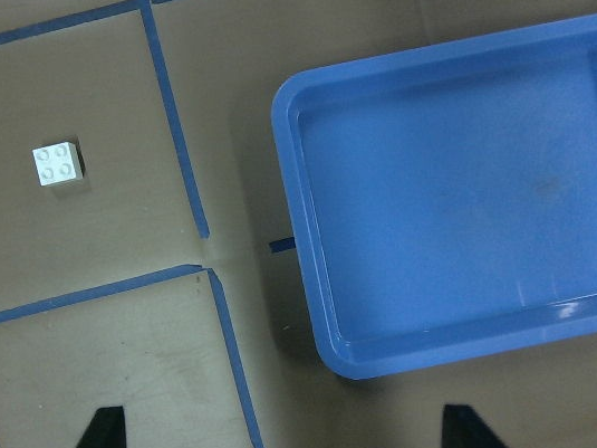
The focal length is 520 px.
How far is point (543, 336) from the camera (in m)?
0.441
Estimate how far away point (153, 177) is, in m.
0.467
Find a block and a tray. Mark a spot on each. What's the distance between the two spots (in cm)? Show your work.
Block: pixel (56, 161), depth ~ 45.1 cm
Tray: pixel (440, 164), depth ~ 46.3 cm
Offset across the image ~ 33.9 cm
Depth offset = 46.3 - 45.1 = 1.2 cm
Straight-line distance = sqrt(offset across the image**2 + depth offset**2) = sqrt(33.9**2 + 1.2**2) = 33.9 cm
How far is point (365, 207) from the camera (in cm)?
46.5
